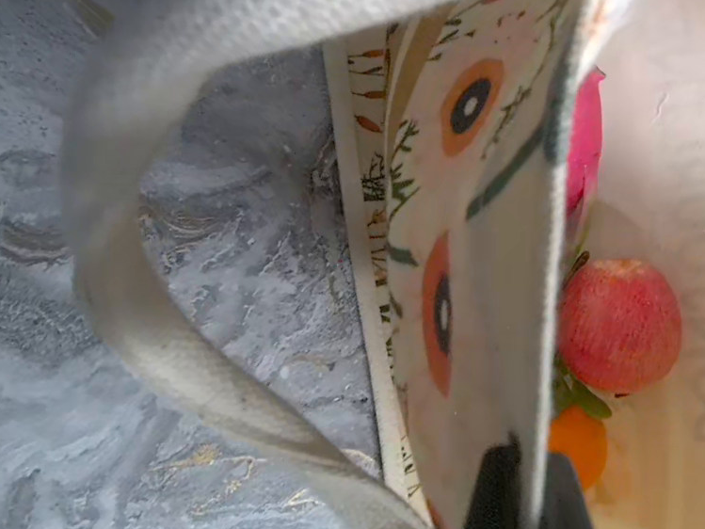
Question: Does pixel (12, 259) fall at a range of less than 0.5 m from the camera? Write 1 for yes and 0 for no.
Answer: 1

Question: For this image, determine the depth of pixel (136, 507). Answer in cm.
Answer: About 30.8 cm

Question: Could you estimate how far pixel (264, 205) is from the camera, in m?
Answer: About 0.326 m

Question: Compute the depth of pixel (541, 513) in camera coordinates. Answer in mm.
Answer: About 84 mm

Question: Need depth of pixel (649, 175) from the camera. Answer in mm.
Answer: About 303 mm

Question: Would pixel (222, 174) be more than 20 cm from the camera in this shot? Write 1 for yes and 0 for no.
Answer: 1

